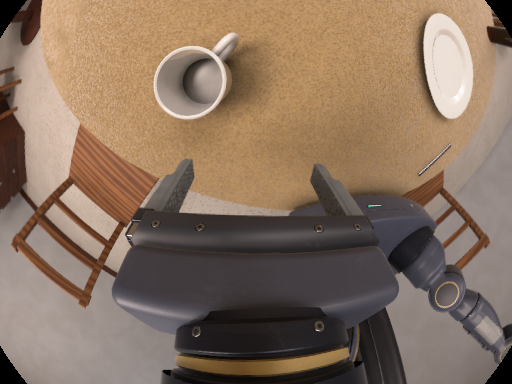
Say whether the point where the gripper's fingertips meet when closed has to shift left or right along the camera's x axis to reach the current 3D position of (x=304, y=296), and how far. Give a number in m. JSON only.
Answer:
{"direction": "right", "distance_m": 0.017}

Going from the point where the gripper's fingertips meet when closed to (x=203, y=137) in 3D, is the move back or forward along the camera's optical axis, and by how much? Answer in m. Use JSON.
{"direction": "forward", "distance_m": 0.120}

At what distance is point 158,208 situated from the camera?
0.317 ft

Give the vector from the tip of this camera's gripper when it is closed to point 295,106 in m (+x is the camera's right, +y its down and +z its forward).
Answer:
(0.064, -0.114, 0.095)

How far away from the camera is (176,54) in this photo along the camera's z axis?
0.459ft

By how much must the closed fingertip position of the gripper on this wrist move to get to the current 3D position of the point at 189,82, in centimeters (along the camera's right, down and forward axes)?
(-9.7, -14.4, 6.0)

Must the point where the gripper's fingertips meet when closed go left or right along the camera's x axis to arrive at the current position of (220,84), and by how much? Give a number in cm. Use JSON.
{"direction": "left", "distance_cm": 5.0}

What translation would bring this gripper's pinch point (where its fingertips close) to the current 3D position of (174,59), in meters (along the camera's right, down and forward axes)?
(-0.090, -0.130, -0.012)

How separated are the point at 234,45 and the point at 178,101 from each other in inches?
4.10

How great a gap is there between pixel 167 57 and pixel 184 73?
85mm

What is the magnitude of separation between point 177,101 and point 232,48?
101 millimetres

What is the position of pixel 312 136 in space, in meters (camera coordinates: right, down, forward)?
(0.097, -0.095, 0.287)

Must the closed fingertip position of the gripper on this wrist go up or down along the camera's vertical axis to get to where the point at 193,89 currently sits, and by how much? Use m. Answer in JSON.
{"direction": "up", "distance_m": 0.134}

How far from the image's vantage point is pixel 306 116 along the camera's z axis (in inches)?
10.51

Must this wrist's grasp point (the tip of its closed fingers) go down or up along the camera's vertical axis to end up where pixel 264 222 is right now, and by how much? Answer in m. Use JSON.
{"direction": "down", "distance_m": 0.033}

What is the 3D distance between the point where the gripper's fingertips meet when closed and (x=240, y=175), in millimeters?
168

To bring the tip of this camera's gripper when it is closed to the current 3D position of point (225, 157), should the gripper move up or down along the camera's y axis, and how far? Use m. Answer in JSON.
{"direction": "up", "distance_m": 0.040}

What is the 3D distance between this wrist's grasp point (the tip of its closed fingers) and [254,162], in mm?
155

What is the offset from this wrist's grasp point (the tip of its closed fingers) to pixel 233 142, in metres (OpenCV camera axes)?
(-0.035, -0.062, 0.128)

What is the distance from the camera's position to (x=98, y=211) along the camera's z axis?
4.407 ft
